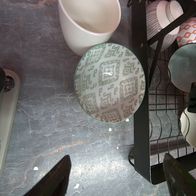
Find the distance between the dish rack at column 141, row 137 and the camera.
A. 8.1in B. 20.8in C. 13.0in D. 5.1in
A
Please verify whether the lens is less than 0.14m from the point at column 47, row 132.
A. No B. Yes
A
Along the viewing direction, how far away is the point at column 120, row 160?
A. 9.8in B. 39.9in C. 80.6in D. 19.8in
A
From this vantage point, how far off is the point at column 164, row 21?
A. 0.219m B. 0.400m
A
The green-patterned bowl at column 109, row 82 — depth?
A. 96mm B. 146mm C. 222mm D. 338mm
C
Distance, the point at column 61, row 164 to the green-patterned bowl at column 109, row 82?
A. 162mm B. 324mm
A
